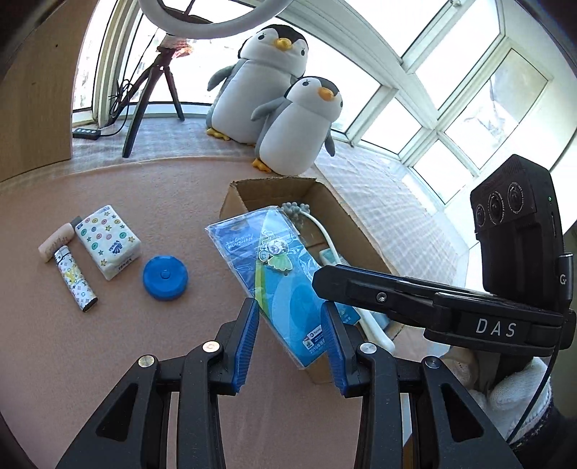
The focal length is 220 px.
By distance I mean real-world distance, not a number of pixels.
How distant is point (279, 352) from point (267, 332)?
0.088 ft

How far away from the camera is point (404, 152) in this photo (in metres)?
1.29

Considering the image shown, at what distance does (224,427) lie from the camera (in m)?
0.15

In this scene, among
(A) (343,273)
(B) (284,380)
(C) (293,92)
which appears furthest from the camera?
(C) (293,92)

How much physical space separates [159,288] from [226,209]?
129mm

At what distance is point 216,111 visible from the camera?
387mm

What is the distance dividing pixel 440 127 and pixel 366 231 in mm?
1293

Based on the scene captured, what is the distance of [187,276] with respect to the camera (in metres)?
0.22

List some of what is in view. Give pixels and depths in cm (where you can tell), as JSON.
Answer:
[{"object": "patterned lighter", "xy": [75, 283]}, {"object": "small beige tube", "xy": [54, 241]}, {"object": "pink felt-like mat", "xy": [108, 343]}, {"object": "round blue disc", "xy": [164, 277], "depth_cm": 20.1}]

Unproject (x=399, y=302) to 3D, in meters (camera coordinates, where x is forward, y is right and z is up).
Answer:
(0.088, 0.049, -0.025)

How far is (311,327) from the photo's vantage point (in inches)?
5.21

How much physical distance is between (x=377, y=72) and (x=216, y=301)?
0.83m

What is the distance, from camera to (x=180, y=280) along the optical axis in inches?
8.20

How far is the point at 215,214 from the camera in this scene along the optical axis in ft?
0.98

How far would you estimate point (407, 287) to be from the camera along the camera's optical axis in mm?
88

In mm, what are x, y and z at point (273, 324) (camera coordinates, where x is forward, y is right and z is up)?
(124, -9, -46)

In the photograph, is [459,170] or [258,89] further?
[459,170]

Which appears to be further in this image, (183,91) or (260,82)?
(183,91)
